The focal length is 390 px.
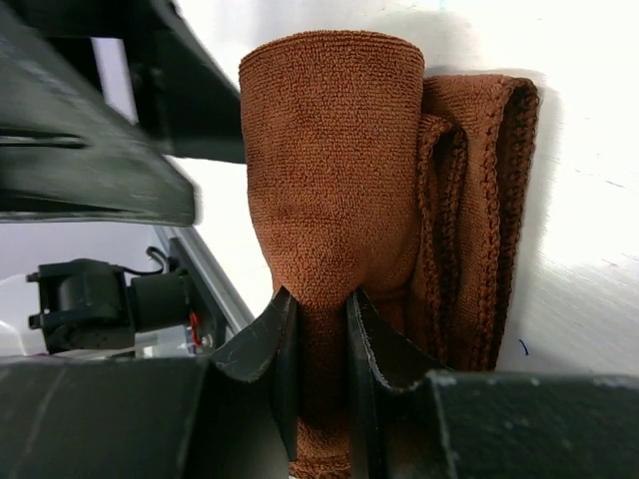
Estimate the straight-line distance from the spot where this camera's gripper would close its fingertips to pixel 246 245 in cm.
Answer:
18.6

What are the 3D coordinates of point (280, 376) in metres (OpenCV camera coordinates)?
(-0.008, 0.022, 0.064)

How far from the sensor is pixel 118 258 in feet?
2.250

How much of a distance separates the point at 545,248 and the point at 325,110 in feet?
0.250

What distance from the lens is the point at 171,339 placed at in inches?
18.71

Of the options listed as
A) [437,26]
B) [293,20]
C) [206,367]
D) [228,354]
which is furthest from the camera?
[293,20]

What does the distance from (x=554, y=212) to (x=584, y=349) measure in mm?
39

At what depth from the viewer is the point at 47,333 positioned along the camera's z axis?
1.148 feet

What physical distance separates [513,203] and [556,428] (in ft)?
0.323

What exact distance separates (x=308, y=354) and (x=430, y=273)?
49 millimetres

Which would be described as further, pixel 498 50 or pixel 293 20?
pixel 293 20

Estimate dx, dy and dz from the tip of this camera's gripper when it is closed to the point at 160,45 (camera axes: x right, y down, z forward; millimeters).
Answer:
(-70, -104, 17)

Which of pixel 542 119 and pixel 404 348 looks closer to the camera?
pixel 404 348

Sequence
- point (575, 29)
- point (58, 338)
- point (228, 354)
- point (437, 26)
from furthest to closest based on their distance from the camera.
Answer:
point (58, 338) > point (437, 26) > point (575, 29) > point (228, 354)

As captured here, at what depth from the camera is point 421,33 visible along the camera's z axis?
145 millimetres

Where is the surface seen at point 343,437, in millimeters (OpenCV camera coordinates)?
(5, 60, 123)

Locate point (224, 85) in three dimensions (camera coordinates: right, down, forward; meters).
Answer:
(-0.045, -0.069, 0.169)

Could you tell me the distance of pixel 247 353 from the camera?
0.267ft

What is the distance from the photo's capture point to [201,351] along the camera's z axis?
1.464 feet

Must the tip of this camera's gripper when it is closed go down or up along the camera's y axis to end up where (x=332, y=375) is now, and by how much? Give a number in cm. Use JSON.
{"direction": "down", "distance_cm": 2.2}

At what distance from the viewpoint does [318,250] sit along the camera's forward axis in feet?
0.392

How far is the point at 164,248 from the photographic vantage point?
0.575 m

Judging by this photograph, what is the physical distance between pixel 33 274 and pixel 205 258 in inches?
6.20

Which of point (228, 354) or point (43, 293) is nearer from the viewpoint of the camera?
point (228, 354)

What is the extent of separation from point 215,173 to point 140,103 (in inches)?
7.57

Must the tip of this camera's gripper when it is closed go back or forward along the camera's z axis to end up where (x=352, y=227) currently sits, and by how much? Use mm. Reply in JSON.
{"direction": "back", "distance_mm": 30}

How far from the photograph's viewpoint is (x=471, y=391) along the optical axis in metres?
0.032
